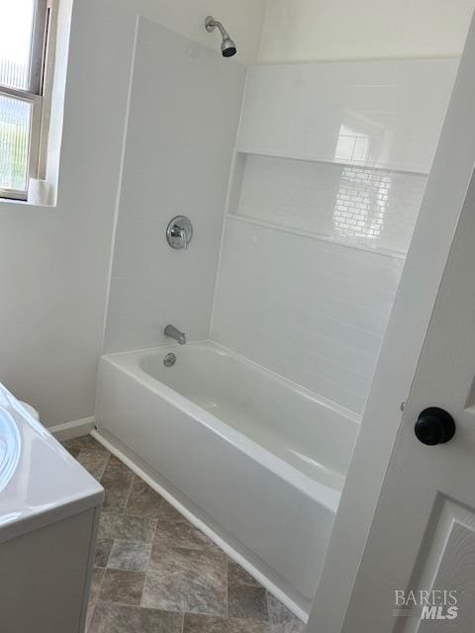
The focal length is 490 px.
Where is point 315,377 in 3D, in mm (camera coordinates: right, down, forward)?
(413, 323, 2604)

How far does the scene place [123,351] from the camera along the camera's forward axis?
2.68 meters

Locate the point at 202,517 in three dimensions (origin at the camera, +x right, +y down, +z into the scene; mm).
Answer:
(-152, 873, 2125)

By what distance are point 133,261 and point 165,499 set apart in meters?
1.20

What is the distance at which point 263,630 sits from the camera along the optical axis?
1.68 m

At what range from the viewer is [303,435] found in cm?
259

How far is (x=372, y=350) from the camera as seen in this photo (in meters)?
2.37

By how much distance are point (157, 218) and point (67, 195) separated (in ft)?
1.61

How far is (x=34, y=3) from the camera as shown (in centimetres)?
212

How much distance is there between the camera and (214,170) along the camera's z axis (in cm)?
276

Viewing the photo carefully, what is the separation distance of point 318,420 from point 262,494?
77cm

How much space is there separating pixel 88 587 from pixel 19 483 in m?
0.32

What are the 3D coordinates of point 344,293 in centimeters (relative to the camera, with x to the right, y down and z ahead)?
(54, -12, 245)

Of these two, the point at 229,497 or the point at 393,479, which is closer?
the point at 393,479

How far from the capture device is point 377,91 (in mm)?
2242

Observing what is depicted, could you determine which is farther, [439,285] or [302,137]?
[302,137]

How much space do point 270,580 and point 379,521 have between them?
2.94ft

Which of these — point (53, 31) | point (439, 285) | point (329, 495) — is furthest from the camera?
point (53, 31)

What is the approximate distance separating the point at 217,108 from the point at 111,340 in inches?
54.0

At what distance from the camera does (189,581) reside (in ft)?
6.00

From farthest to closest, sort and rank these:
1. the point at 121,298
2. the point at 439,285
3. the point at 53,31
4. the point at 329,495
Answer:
the point at 121,298 > the point at 53,31 > the point at 329,495 > the point at 439,285

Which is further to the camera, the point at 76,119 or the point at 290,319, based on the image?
the point at 290,319

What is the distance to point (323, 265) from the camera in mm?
2521
